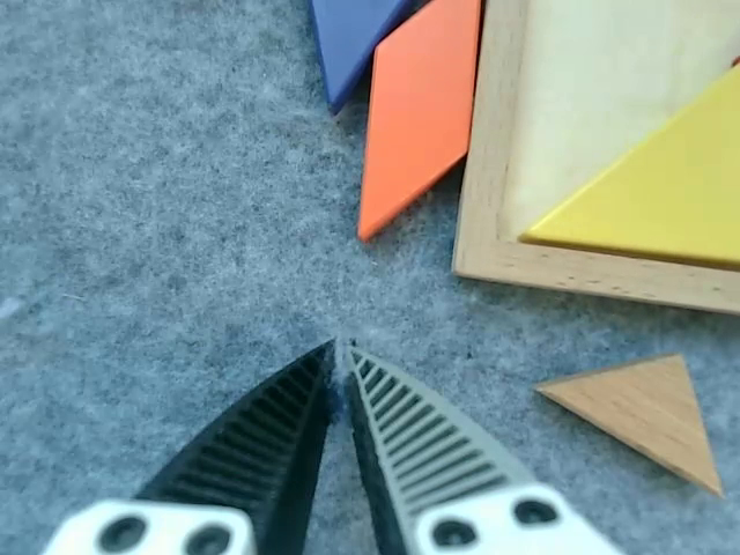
Along the viewing direction, how far away is pixel 260,324? -> About 0.132 meters
depth of pixel 20,272 -> About 0.136 meters
How far does the camera sit from pixel 488,95? -> About 0.123 meters
Judge whether pixel 372,204 lies more than 0.076 meters away from the camera. -> Yes
